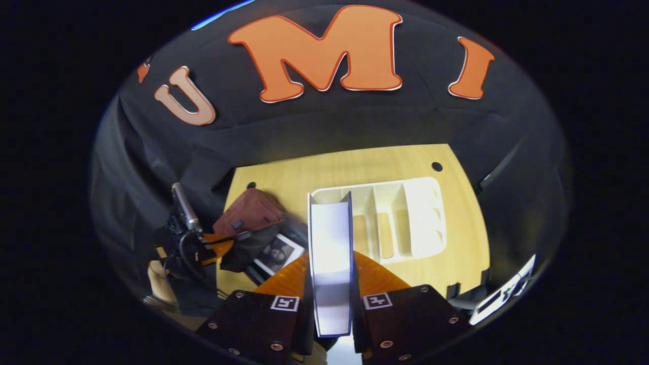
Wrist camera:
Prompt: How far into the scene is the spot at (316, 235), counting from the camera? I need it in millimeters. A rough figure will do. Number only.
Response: 116

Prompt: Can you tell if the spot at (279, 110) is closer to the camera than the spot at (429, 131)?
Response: Yes

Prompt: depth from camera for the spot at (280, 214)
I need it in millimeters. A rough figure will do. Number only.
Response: 505

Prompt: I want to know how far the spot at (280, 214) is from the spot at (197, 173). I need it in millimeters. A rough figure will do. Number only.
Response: 481

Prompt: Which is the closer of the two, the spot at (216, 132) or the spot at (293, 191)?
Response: spot at (216, 132)

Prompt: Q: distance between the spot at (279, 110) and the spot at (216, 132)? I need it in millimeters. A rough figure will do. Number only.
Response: 249

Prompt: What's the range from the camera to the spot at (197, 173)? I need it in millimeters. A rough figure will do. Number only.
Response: 582

